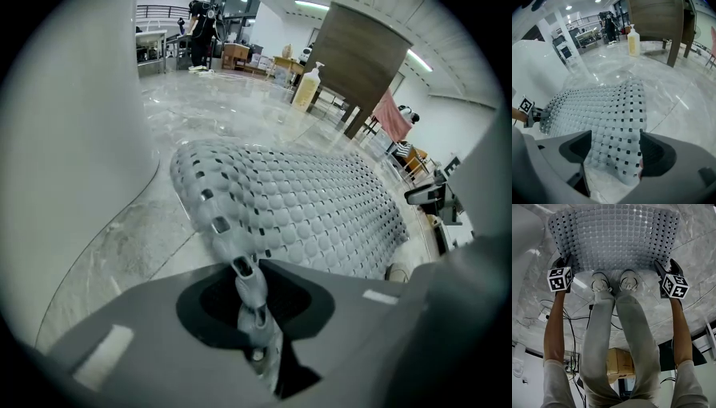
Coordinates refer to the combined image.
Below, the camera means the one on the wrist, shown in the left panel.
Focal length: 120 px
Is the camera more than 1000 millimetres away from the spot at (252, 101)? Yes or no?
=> no
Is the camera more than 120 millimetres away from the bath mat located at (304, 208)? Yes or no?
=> yes
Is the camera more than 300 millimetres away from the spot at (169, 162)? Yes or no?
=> no
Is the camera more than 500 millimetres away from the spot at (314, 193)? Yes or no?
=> no
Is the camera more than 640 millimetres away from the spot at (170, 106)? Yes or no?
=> no
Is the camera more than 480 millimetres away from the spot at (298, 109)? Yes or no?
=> yes
